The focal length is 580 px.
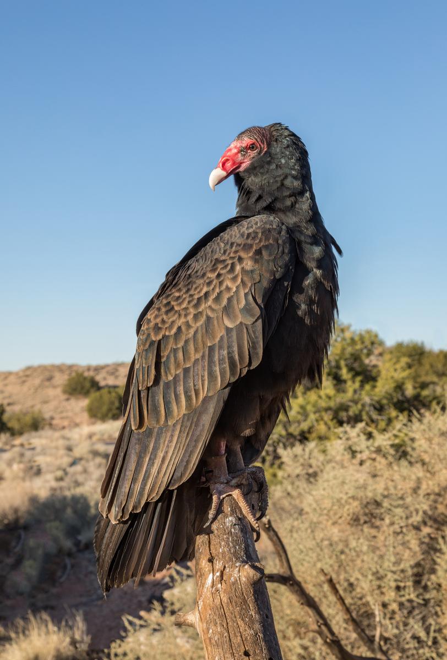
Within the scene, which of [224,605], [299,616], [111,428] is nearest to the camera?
[224,605]

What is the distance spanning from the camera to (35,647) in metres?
7.96

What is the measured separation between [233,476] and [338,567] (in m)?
4.39

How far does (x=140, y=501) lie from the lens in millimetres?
2912

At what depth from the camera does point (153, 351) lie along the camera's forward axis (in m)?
3.19

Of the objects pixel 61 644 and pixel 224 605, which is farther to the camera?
pixel 61 644

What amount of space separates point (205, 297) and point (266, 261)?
15.0 inches

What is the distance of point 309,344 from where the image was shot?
125 inches

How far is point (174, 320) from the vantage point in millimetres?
3156

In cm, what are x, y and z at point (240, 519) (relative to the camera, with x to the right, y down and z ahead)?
(8, 90, 279)

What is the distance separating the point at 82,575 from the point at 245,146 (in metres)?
10.3

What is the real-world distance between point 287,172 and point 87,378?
33.6 meters

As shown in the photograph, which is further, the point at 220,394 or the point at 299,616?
the point at 299,616

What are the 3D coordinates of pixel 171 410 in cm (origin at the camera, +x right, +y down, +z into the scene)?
(-27, 42, 306)

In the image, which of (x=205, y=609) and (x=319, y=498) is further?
(x=319, y=498)

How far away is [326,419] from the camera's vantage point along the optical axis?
11.1m

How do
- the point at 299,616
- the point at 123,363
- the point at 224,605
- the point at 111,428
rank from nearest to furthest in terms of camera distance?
the point at 224,605 → the point at 299,616 → the point at 111,428 → the point at 123,363

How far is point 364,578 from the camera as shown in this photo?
6.41 metres

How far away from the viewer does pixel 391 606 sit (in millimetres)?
6199

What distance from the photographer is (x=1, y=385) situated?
41.8 m

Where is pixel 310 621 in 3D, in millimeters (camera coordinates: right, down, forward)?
(809, 2709, 5414)

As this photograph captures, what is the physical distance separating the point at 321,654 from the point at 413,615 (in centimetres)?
113

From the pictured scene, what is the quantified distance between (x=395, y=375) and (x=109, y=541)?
367 inches
